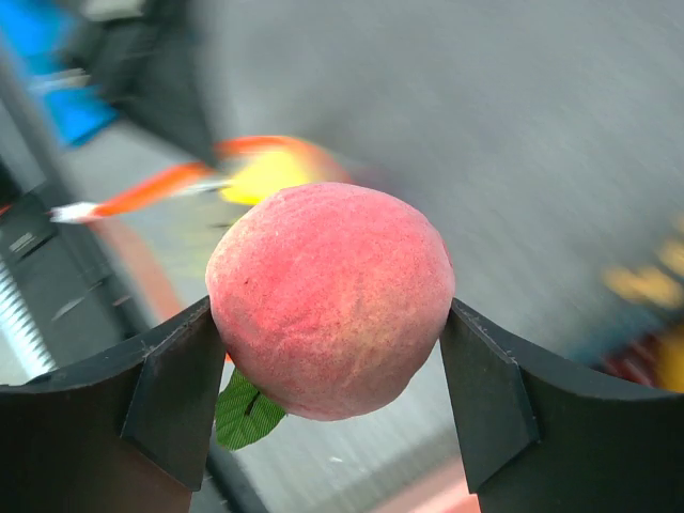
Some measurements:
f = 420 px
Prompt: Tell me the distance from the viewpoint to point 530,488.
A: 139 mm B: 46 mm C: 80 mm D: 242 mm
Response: C

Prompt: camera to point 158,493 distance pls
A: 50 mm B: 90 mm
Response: B

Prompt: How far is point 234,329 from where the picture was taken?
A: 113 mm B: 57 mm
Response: A

